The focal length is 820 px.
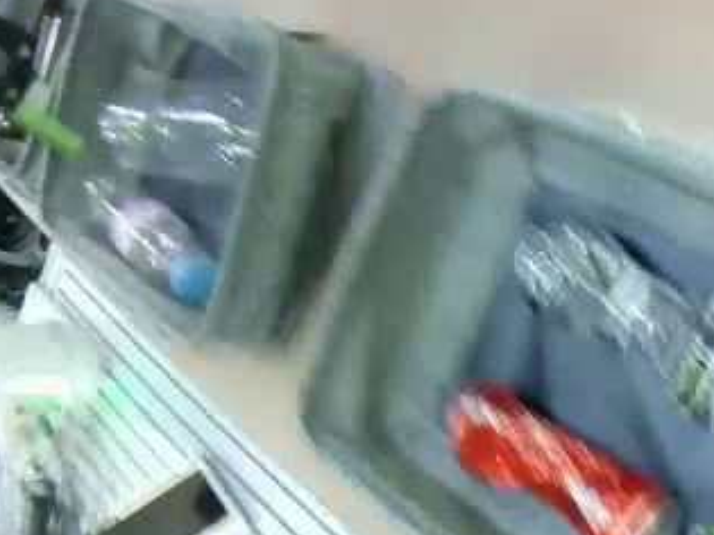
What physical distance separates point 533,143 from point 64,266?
0.81 m

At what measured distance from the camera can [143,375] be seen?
94.4cm

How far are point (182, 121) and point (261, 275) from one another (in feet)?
0.76

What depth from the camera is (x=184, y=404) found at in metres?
0.89

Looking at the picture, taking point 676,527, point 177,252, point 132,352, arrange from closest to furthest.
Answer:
point 676,527 → point 177,252 → point 132,352

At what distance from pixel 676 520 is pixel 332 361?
0.21 meters

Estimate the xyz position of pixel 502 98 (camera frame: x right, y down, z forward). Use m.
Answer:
(0.071, -0.085, 0.401)

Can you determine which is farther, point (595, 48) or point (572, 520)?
point (595, 48)

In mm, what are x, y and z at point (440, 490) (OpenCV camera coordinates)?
(47, 129, 463)

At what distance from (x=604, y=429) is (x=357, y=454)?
141mm

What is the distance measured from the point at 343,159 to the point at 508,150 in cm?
14.6

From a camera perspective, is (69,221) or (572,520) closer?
(572,520)

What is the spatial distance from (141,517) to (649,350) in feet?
1.97

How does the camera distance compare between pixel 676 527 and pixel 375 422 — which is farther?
pixel 375 422

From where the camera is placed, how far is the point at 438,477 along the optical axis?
0.48 m

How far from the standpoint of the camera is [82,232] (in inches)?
27.58

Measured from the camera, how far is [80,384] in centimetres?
102.1

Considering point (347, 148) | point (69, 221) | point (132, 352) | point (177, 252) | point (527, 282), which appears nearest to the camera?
point (527, 282)

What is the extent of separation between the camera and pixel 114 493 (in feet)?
3.11

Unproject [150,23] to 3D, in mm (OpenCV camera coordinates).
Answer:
(-188, -219, 706)

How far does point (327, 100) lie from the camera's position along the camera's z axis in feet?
1.72

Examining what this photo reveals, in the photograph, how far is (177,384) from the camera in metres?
0.91

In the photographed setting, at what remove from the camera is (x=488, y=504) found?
45.3cm
